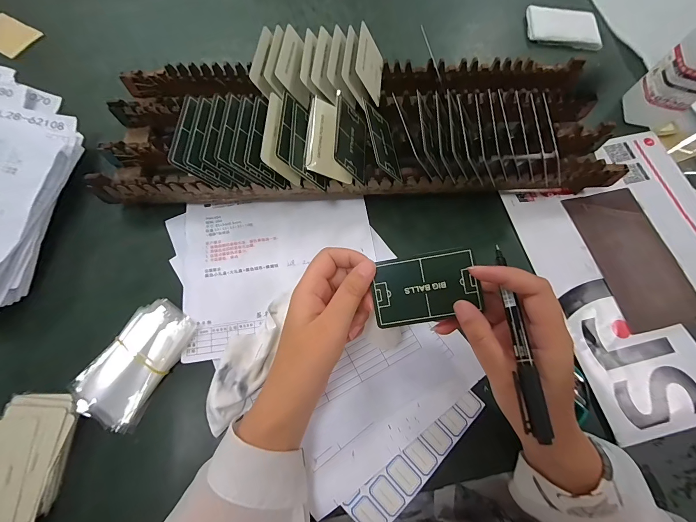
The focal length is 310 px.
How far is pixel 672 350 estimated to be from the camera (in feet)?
1.033

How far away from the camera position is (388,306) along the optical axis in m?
0.248

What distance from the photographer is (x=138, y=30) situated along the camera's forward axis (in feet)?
1.556

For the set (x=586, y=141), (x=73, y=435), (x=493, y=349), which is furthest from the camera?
(x=586, y=141)

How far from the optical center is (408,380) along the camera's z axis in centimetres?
30.4

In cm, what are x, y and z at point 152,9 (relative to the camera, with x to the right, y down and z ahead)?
(-31.2, -40.1, 48.9)

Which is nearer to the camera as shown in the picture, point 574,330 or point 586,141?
point 574,330

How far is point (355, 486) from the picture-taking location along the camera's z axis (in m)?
0.274

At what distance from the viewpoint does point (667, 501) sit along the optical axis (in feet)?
2.966

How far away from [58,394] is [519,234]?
503 mm

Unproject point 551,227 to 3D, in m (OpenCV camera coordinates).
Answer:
(0.242, -0.040, 0.364)

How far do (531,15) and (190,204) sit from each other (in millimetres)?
586

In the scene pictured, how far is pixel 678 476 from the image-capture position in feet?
3.034

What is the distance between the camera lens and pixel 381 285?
0.249 metres

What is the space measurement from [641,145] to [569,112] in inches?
4.69

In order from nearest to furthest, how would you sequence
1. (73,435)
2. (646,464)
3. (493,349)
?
1. (493,349)
2. (73,435)
3. (646,464)

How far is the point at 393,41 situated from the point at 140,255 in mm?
482

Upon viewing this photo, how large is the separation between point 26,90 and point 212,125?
0.273 metres

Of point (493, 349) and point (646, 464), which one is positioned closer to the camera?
point (493, 349)

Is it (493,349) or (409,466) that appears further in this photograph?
(409,466)

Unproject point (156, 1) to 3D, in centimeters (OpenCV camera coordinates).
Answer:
(-31.0, -42.1, 49.6)

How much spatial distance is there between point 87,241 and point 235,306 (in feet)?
0.648

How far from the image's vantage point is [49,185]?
13.33 inches
